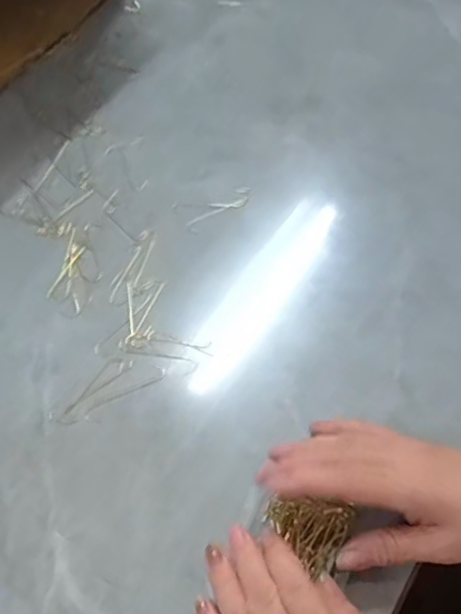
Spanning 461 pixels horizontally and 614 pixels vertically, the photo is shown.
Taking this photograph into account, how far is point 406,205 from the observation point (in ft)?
1.659

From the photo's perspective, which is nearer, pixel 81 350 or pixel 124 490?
pixel 124 490

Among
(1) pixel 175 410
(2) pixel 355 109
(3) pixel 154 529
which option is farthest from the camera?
(2) pixel 355 109

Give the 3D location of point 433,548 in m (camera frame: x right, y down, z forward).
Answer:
(0.110, 0.131, 0.294)

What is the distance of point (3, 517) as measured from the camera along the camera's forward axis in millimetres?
384

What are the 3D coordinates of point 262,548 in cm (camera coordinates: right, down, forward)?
(1.8, 13.8, 31.8)

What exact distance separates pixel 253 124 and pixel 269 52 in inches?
4.92

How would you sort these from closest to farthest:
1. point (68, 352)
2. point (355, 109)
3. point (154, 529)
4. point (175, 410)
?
point (154, 529) → point (175, 410) → point (68, 352) → point (355, 109)

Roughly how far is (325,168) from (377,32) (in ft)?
0.740

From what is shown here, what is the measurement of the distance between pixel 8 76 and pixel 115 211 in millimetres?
244

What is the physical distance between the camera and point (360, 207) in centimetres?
50.6

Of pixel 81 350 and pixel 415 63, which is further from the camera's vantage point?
pixel 415 63

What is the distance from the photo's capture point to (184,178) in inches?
21.89

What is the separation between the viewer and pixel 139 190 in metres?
0.557

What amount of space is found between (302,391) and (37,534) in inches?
7.86

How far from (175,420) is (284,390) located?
80 millimetres

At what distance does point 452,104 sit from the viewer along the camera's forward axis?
596mm

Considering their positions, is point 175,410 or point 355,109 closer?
point 175,410

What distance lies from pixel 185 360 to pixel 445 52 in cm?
44.9

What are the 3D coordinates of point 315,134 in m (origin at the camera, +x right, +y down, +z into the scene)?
(0.083, -0.161, 0.579)

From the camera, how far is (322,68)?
648mm

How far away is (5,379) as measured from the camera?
17.69 inches

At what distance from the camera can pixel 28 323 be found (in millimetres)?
478
